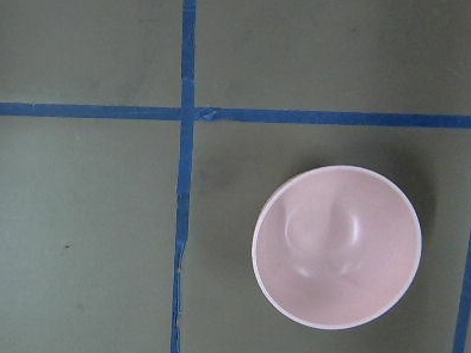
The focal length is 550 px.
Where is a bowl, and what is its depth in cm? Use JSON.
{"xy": [338, 233], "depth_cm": 44.9}
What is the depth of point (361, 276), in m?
0.44
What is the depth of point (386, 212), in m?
0.42
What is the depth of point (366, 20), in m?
0.41
